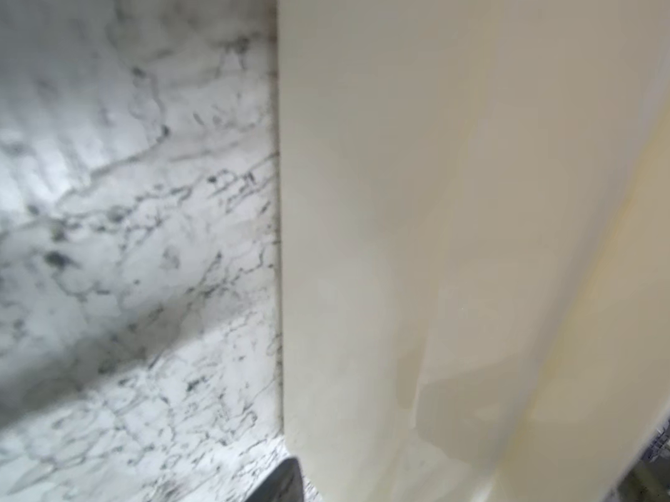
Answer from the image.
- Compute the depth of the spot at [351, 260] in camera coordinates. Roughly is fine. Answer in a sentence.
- The depth is 9 cm.
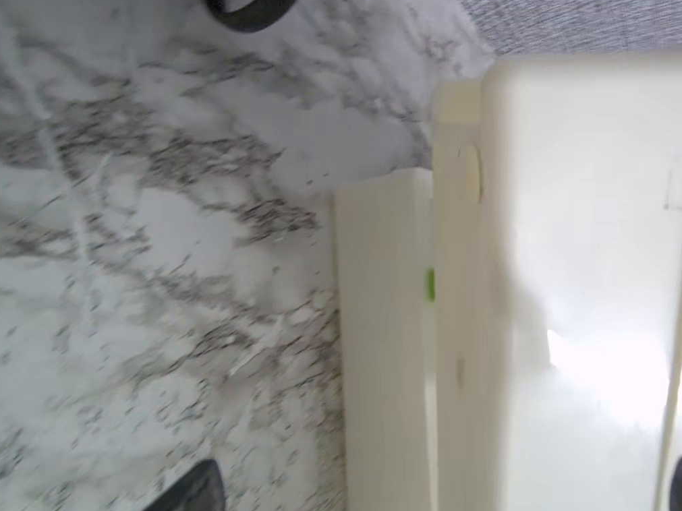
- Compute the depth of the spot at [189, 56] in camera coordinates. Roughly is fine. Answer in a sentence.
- The depth is 26 cm.
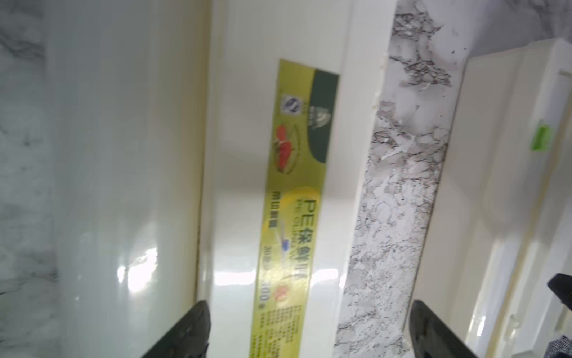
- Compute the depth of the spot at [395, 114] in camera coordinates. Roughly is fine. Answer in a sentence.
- The depth is 23 cm.
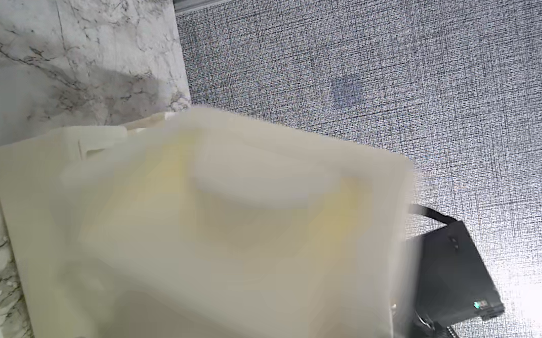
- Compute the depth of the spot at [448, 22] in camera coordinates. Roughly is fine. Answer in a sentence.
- The depth is 73 cm.
